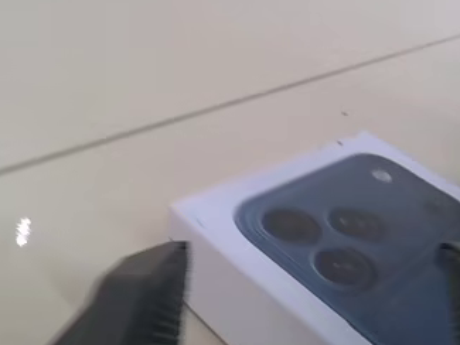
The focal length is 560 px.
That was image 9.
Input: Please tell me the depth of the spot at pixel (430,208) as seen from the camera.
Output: It's about 184mm away.
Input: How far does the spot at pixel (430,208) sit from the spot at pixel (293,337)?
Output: That's roughly 78mm.
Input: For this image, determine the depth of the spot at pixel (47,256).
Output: About 191mm.
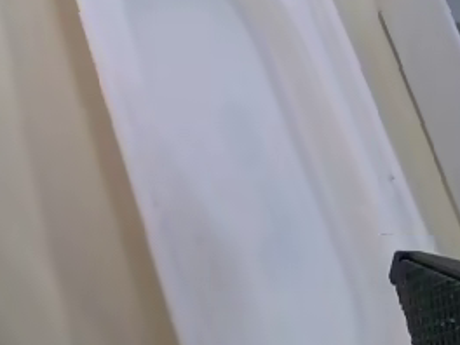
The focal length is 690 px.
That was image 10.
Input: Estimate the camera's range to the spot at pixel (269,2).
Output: I'd say 228mm.
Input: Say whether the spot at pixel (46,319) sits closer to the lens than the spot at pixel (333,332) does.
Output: yes
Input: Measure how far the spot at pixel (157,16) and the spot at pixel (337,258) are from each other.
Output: They're about 84mm apart.
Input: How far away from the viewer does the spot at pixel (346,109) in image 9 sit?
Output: 325mm or so.
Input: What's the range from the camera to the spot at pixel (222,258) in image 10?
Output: Around 169mm.
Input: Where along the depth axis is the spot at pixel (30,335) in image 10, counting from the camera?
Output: It's about 129mm away.
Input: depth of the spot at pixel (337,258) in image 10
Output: The depth is 196mm.
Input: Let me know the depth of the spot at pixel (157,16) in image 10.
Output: Maybe 196mm.
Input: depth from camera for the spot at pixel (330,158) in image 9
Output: Close to 199mm.
